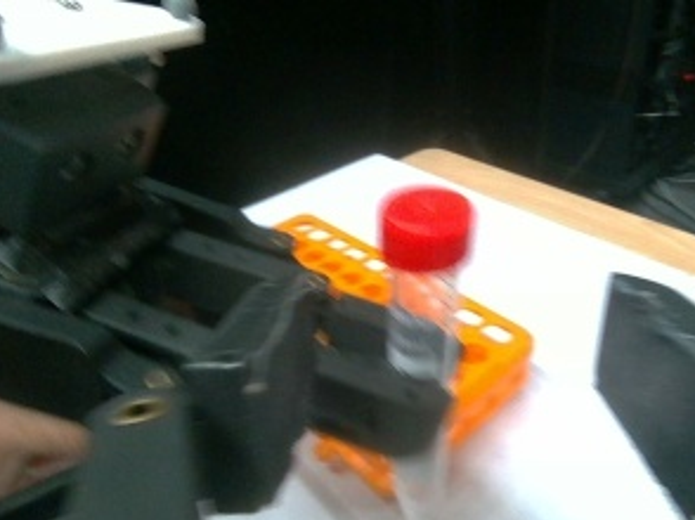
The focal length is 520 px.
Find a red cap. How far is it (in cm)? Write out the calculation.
Position in the image: (426, 230)
Opposite edges: (381, 229), (469, 229)
Size in pixels = 469 - 381 = 88 px
Real size ≈ 1.8 cm
Distance = focal length × real size / size in pixels = 520 × 1.8 / 88 = 10.6 cm
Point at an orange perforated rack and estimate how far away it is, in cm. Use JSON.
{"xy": [334, 254], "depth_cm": 39.3}
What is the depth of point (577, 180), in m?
1.615
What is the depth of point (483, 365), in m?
0.287
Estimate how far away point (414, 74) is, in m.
1.606
